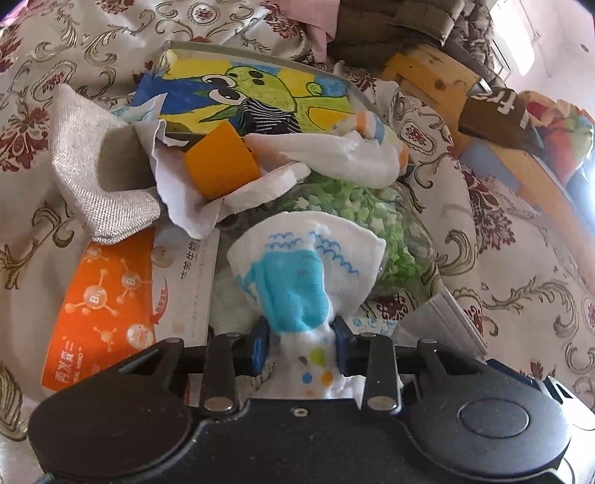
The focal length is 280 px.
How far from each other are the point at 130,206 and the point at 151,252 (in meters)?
0.043

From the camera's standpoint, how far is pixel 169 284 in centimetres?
13.2

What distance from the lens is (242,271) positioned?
0.453ft

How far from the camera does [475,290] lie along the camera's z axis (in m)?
0.236

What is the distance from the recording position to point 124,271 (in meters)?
0.119

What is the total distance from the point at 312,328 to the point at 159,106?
0.192m

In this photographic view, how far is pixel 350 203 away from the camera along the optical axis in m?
0.223

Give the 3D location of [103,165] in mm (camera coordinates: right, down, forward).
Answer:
(-101, -47, 110)

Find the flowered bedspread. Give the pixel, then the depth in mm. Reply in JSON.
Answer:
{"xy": [521, 298], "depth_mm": 270}

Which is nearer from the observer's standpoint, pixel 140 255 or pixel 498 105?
pixel 140 255

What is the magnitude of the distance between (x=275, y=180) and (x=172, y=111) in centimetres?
20.7

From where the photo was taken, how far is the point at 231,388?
0.065 meters

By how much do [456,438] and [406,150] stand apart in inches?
12.89

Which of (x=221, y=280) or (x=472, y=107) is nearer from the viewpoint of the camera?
(x=221, y=280)

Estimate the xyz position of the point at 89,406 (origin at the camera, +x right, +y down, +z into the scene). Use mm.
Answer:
(-53, 37, 47)

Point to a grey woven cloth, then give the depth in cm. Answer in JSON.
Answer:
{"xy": [97, 175], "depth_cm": 10.5}

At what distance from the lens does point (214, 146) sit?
0.538ft

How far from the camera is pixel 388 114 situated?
1.444ft

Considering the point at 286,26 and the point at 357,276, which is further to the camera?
the point at 286,26

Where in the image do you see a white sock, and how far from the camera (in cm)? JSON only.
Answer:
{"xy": [335, 156], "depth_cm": 17.7}
